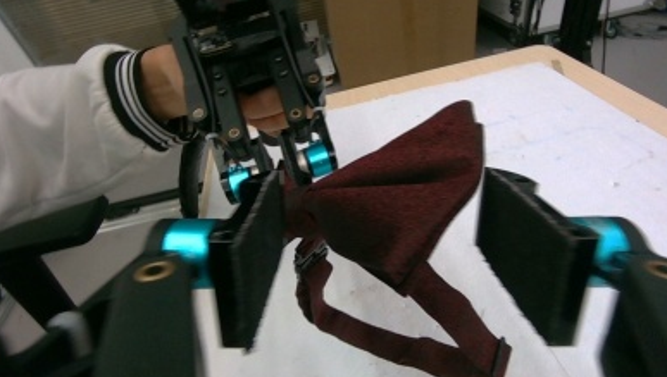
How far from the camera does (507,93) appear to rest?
1.669 feet

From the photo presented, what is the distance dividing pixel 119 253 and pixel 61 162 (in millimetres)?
1201

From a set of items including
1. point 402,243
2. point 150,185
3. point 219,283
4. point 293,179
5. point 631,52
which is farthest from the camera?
point 631,52

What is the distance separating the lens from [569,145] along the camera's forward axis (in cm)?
40.5

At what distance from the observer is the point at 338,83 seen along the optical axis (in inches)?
81.17

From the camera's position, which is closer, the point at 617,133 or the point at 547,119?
the point at 617,133

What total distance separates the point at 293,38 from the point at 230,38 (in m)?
0.033

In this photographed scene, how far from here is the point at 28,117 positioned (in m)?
0.296

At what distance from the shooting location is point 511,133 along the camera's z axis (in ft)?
1.449

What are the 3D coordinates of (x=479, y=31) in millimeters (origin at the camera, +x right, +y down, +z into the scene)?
(902, -967, 2260)

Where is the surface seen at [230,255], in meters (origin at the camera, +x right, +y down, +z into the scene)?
(-0.020, 0.013, 0.072)

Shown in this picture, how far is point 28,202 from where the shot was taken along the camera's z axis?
1.084ft

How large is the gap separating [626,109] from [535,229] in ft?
1.708

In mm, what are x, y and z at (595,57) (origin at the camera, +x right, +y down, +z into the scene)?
(1368, -685, 1897)

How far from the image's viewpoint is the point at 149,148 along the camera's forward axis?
0.987ft

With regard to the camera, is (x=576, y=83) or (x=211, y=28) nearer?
(x=211, y=28)

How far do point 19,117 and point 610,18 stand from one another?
2.772 m

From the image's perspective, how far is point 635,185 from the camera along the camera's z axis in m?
0.347

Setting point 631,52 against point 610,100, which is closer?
point 610,100

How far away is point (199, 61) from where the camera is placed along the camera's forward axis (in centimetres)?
19.0

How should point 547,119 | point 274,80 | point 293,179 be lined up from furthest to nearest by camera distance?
1. point 547,119
2. point 274,80
3. point 293,179

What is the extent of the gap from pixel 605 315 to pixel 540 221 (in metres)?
0.251

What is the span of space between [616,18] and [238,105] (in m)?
2.794
